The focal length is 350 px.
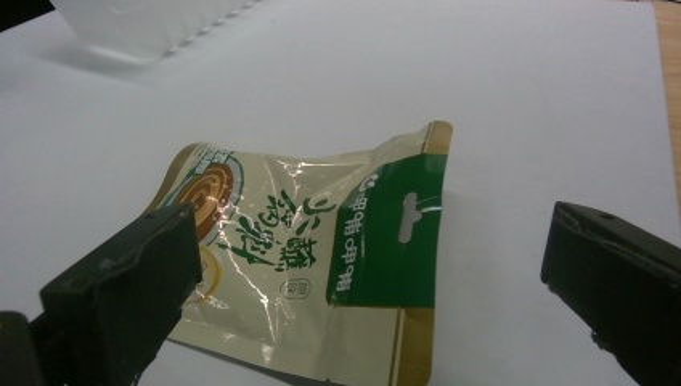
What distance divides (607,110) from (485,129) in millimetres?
85

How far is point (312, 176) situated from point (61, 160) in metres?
0.201

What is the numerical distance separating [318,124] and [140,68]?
22.0 cm

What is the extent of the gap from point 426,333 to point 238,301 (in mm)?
90

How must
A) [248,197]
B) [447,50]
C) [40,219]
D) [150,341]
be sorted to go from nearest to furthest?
[150,341] < [248,197] < [40,219] < [447,50]

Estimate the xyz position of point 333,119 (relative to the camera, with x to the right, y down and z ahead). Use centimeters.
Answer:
(-0.5, -5.4, 25.9)

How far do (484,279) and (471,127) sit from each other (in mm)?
113

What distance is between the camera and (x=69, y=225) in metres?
0.216

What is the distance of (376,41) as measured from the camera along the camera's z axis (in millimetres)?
337

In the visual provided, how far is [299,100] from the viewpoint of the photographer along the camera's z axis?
282 millimetres

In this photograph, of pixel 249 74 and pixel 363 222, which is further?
pixel 249 74

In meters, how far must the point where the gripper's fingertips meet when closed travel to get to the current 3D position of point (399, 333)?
0.044

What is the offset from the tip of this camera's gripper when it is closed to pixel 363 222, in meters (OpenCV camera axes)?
(0.002, 0.007, 0.042)

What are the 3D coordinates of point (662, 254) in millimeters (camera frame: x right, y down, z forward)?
(58, 11, 63)

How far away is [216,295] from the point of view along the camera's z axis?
167 mm

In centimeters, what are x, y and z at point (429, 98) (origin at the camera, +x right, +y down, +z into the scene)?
(6.8, -7.1, 26.4)

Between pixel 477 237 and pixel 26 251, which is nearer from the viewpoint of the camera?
pixel 477 237

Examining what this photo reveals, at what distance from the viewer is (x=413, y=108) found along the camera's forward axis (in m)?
0.258

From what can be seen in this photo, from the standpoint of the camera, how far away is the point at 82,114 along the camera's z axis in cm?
30.1

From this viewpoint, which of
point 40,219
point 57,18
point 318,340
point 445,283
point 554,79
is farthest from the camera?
point 57,18

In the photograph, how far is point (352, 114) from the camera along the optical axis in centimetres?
26.1

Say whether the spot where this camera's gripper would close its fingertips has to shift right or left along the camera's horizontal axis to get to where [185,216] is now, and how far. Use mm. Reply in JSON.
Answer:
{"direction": "left", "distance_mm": 45}

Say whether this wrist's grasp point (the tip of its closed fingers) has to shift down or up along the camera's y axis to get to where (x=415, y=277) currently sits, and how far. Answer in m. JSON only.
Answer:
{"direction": "down", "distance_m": 0.024}

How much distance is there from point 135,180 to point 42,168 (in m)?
0.084

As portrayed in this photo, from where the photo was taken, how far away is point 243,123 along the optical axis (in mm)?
270

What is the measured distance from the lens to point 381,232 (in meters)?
0.146

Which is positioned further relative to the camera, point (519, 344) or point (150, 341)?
point (519, 344)
